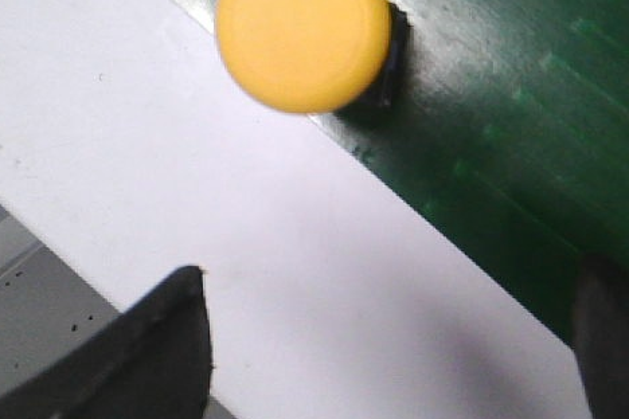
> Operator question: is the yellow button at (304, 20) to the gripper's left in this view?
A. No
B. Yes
B
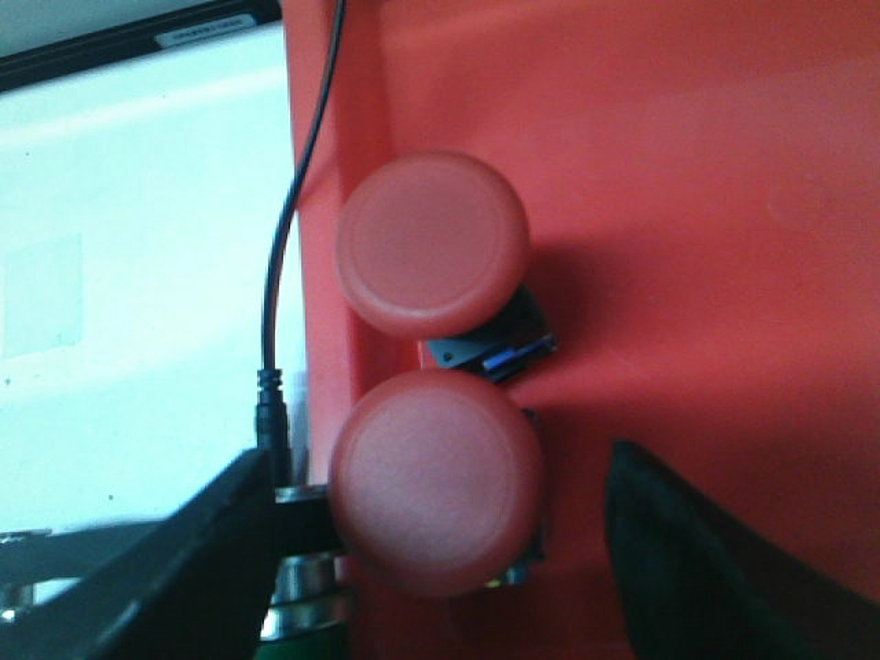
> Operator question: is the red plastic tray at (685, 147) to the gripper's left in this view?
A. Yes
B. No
B
